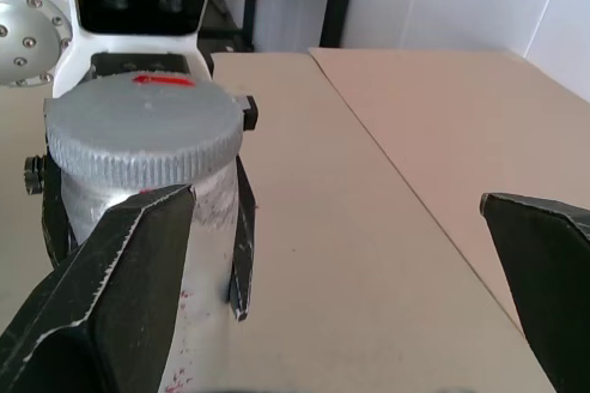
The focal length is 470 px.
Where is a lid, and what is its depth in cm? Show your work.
Pixel: (135, 131)
Edges: (49, 140), (242, 119)
Span in pixels = √((242 - 49)² + (140 - 119)²) = 194 px
Physical span ≈ 4.8 cm
Depth = focal length × physical span / span in pixels = 470 × 4.8 / 194 = 11.6 cm
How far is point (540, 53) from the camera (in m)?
0.786
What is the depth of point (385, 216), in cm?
41.9
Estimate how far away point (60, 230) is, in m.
0.136
